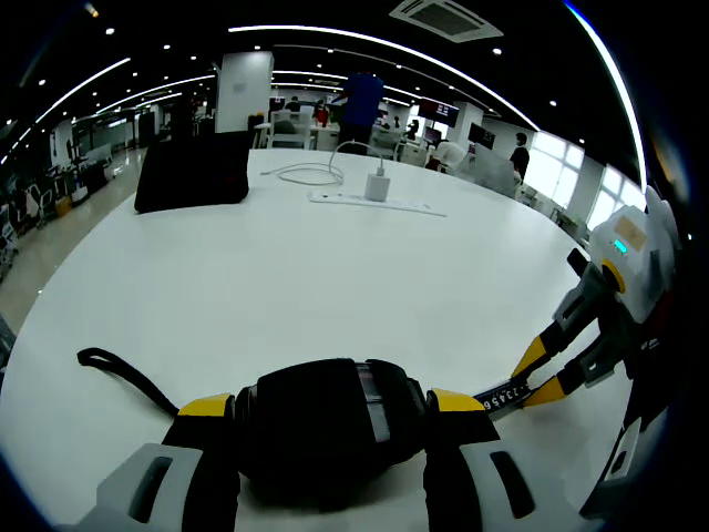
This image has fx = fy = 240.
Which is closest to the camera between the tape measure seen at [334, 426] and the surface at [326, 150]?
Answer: tape measure seen at [334, 426]
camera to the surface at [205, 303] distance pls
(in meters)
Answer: 0.192
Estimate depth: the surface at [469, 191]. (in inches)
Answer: 32.1
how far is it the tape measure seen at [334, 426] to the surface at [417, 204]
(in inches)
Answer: 20.2
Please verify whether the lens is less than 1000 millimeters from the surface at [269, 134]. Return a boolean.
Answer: False
